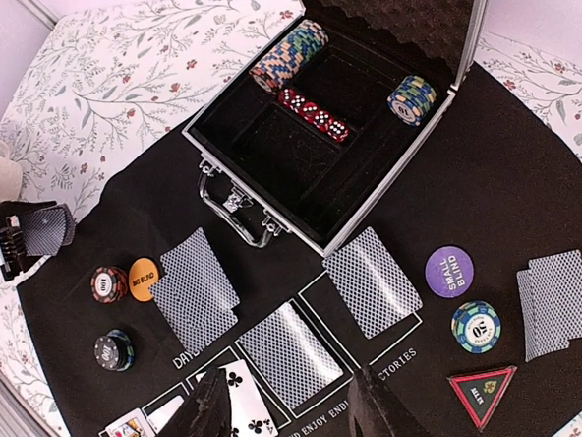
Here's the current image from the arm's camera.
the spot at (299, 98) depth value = 13.0 inches
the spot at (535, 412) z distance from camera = 8.8 inches
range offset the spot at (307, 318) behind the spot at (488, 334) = 2.5 inches
